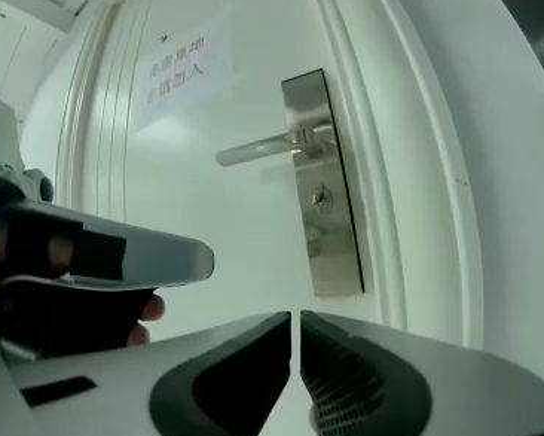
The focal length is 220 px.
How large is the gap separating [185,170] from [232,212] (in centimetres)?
14.1

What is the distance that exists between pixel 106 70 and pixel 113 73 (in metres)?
0.088

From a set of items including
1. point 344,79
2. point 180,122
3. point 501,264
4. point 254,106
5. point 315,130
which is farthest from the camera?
point 180,122

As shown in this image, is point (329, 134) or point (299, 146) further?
point (329, 134)

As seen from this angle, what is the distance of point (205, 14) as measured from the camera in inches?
16.66

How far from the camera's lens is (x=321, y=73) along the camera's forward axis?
29.8cm

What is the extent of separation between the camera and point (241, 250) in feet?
1.169

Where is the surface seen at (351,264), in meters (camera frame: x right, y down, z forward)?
(0.103, 0.061, 0.279)

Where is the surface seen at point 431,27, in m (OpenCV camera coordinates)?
(0.213, -0.261, 0.201)

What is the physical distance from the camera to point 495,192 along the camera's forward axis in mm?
184

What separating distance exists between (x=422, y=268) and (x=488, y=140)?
0.173 metres

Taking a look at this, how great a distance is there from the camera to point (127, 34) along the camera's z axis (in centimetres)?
59.4

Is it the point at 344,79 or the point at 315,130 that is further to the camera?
the point at 315,130

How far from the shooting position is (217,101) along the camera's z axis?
387 millimetres

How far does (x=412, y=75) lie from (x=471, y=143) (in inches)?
4.23

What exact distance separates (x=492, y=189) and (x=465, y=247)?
0.276 ft

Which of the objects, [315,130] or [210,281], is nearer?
[315,130]

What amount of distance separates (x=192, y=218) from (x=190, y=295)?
144mm

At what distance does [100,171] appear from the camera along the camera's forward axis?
0.574 metres

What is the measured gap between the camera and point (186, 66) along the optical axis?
1.423ft

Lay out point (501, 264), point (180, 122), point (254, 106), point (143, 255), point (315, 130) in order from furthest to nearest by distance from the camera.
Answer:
1. point (180, 122)
2. point (254, 106)
3. point (315, 130)
4. point (501, 264)
5. point (143, 255)

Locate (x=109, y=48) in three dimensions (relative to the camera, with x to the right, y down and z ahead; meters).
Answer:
(-0.654, -0.643, 0.646)

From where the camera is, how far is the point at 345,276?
0.283 metres
